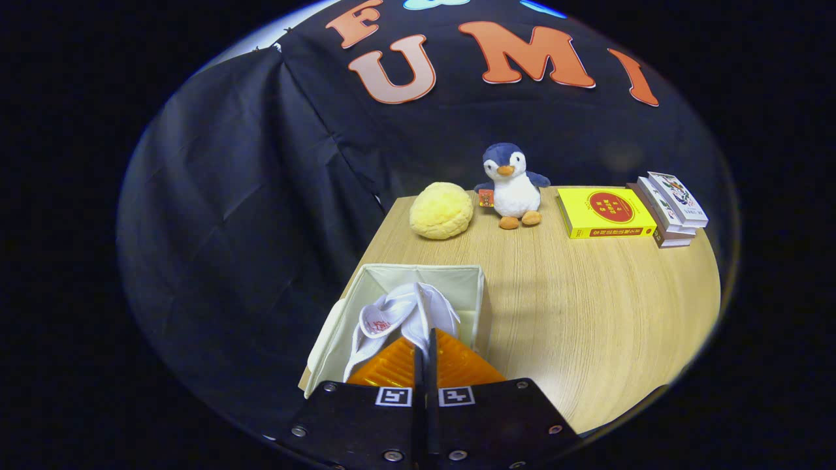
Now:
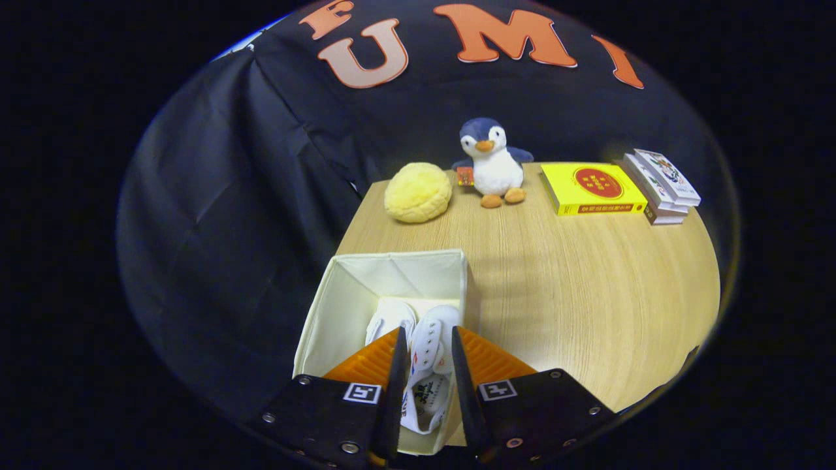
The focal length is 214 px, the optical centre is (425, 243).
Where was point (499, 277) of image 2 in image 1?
[511, 293]
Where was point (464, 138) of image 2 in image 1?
[486, 162]
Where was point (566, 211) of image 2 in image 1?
[578, 235]
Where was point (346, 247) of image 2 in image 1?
[370, 257]
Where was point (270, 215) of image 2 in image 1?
[296, 221]
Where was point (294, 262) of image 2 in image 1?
[314, 267]
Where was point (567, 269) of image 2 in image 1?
[575, 289]
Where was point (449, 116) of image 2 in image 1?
[472, 136]
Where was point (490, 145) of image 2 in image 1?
[510, 170]
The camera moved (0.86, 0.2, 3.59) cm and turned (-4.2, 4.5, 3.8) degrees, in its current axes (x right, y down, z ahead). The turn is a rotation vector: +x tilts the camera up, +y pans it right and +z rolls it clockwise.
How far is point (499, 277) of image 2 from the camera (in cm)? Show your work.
In image 1: (511, 293)
Lens distortion: too large to triangulate
Depth by eye: about 37.4 cm
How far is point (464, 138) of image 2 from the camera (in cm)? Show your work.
In image 1: (486, 162)
Lens distortion: too large to triangulate
Depth by eye: about 40.2 cm
